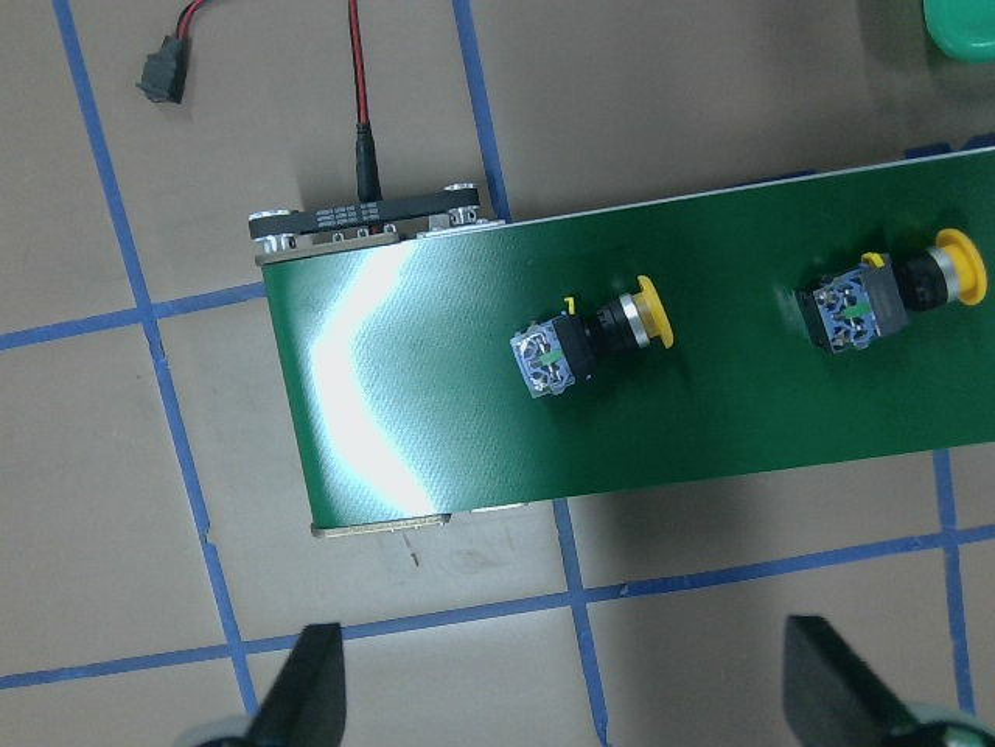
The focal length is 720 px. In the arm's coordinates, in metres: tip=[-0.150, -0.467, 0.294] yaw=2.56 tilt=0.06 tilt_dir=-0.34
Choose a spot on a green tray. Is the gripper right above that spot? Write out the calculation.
Green tray: at (420, 420)
Where the gripper would land: (552, 428)
Offset right in the picture ≈ -0.072 m
Offset up in the picture ≈ 0.005 m
Picture right, in the arm's axes = (cos(yaw), sin(yaw)) = (cos(2.56), sin(2.56)) = (-0.836, 0.549)
Picture up, in the arm's axes = (-sin(yaw), cos(yaw)) = (-0.549, -0.836)
Move = offset right × picture right + offset up × picture up = -0.072 × (-0.836, 0.549) + 0.005 × (-0.549, -0.836) = (0.057, -0.044) m
New position = tip + move = (-0.150, -0.467) + (0.057, -0.044) = (-0.093, -0.511) m
Distance to move = √(0.057² + (-0.044)²) = 0.072 m
Lined up (within 0.02 m)? 0.072 ≥ 0.02, so no
